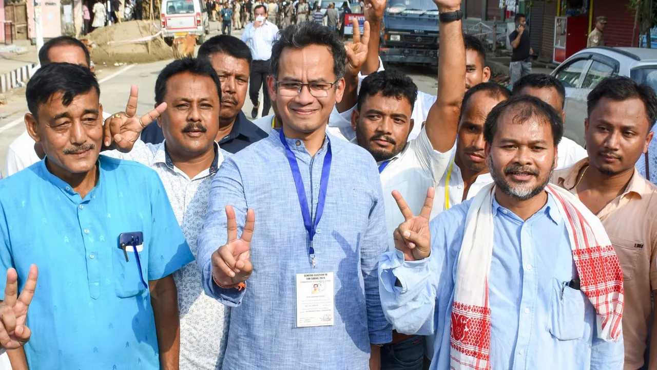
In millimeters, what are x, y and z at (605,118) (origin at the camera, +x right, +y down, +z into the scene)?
(1344, -322, 2869)

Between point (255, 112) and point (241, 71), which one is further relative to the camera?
point (255, 112)

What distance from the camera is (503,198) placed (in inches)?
94.5

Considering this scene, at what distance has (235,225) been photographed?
192cm

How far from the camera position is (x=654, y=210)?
8.57 ft

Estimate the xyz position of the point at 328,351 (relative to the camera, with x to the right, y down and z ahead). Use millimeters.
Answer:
(1, 605, 2158)

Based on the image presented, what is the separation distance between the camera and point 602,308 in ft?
7.23

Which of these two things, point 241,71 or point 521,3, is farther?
point 521,3

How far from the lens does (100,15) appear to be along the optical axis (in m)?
32.1

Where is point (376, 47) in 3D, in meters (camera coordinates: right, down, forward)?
(0.32, -0.92, 3.96)

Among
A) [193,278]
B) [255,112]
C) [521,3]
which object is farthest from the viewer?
[521,3]

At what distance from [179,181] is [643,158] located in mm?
2596

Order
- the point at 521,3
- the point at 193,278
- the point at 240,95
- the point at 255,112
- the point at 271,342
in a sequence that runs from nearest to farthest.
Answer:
the point at 271,342 < the point at 193,278 < the point at 240,95 < the point at 255,112 < the point at 521,3

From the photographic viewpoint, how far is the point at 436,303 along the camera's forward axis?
2398mm

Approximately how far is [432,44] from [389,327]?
16.6m

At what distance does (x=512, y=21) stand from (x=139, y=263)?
22.4 metres

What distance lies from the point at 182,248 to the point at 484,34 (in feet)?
64.4

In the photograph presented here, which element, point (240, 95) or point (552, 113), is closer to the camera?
point (552, 113)

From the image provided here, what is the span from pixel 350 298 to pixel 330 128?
1531mm

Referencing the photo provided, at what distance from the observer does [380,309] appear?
2307mm

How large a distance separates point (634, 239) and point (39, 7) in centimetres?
1899

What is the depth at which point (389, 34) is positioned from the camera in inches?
709

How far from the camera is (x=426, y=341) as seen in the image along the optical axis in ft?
9.43
